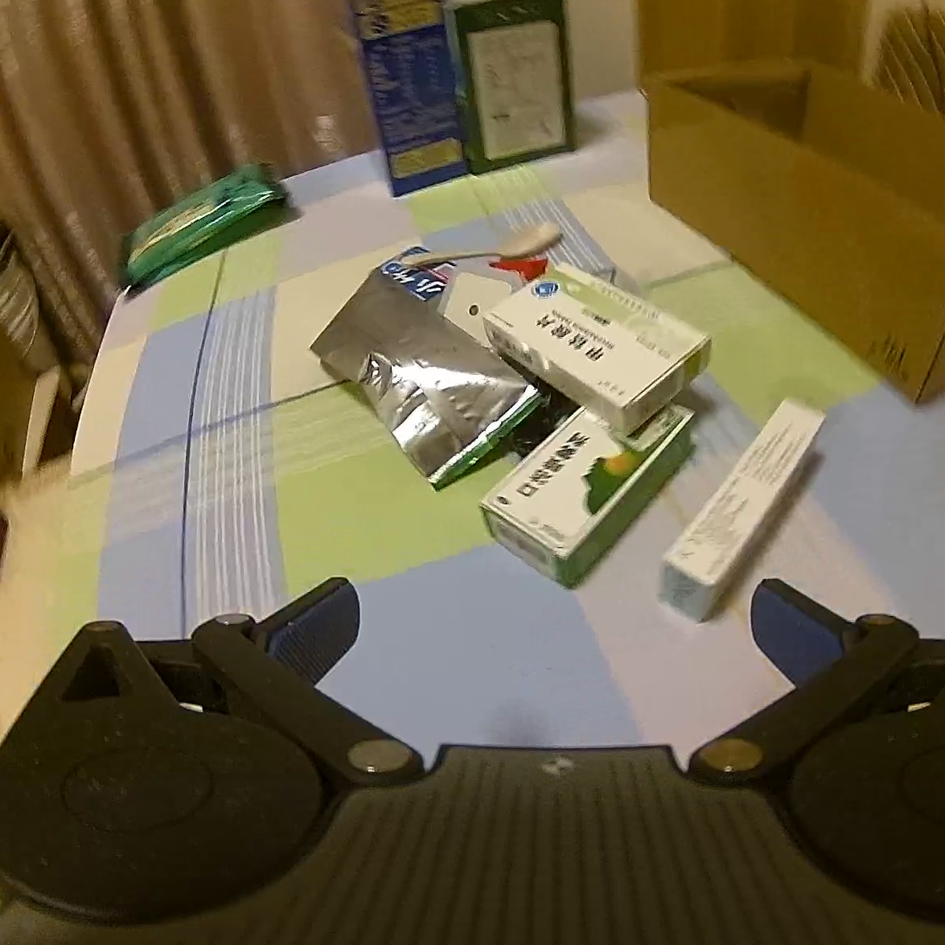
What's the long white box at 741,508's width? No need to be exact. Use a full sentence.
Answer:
In reality, the long white box at 741,508 is 3 cm wide.
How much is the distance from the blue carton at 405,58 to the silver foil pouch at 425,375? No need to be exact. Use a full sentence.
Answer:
Measured point to point, the blue carton at 405,58 and the silver foil pouch at 425,375 are 39 cm apart.
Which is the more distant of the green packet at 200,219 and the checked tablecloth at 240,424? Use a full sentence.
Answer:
In this photo, of the green packet at 200,219 and the checked tablecloth at 240,424, the more distant one is the green packet.
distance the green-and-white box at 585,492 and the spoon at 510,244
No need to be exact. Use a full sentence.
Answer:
The distance from the green-and-white box at 585,492 to the spoon at 510,244 is 32 cm.
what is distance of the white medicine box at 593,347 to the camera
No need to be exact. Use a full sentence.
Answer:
From the lens, the white medicine box at 593,347 is about 31 cm away.
